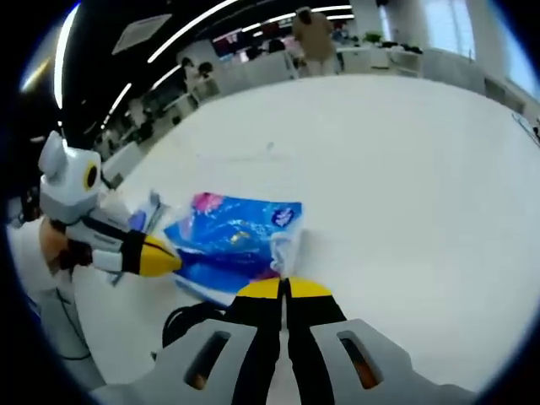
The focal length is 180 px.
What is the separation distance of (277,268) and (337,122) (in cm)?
29.9

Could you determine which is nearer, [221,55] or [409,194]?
[409,194]

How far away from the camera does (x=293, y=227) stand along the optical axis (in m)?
0.141

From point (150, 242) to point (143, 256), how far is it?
2.3cm

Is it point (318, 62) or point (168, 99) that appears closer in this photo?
point (318, 62)

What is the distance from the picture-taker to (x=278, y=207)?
0.154 metres

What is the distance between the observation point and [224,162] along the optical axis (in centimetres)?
32.9

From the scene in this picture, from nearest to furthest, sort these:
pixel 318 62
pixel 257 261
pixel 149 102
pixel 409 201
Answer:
pixel 257 261
pixel 409 201
pixel 318 62
pixel 149 102

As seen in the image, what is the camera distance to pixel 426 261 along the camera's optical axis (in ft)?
0.382

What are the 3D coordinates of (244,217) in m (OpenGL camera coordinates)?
(-0.032, -0.018, -0.156)

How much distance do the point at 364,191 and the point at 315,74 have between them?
2.604 metres

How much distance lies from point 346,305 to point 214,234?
13.1cm

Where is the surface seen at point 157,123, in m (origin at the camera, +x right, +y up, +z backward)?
(-3.341, 2.002, -3.731)

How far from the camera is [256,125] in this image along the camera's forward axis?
409 millimetres

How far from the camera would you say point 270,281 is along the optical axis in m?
0.098

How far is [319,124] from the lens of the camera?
32.7cm

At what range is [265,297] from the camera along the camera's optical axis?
80 millimetres
